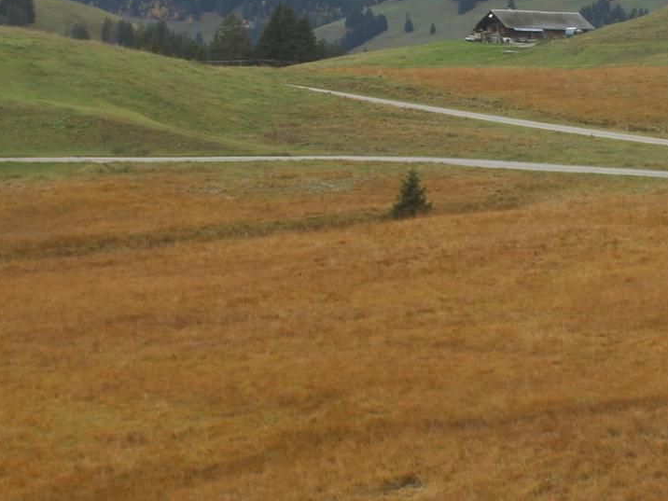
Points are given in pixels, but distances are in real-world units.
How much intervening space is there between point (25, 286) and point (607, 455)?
2610 centimetres

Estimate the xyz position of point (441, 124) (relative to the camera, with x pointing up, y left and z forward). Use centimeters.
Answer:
(840, -720, 7848)

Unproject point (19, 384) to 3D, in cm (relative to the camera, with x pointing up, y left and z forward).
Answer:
(-318, 746, 3047)

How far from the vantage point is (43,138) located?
73.7 metres

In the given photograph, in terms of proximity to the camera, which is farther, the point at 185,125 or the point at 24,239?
the point at 185,125

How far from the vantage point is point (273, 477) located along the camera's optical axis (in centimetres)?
2235

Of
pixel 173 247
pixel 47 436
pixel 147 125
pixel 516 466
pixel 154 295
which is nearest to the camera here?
pixel 516 466

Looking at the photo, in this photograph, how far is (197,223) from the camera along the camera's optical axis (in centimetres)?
5201

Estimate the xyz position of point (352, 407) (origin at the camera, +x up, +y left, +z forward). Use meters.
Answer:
(-3.37, -0.45, 26.18)

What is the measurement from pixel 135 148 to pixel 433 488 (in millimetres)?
54198

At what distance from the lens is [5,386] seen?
30.4 meters

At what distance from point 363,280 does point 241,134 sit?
139ft

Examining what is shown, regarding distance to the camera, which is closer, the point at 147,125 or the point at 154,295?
the point at 154,295

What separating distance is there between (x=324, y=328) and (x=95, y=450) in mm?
9642

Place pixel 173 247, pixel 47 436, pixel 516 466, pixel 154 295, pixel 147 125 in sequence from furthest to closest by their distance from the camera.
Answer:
1. pixel 147 125
2. pixel 173 247
3. pixel 154 295
4. pixel 47 436
5. pixel 516 466

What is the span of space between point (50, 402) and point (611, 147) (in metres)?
46.3

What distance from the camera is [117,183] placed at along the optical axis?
202 feet

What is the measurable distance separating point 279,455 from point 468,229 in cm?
2420

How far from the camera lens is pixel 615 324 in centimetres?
3149

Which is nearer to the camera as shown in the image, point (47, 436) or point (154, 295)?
point (47, 436)

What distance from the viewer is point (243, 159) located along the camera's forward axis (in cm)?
6935

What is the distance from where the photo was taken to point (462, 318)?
33.3m

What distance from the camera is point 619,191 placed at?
53.6 meters
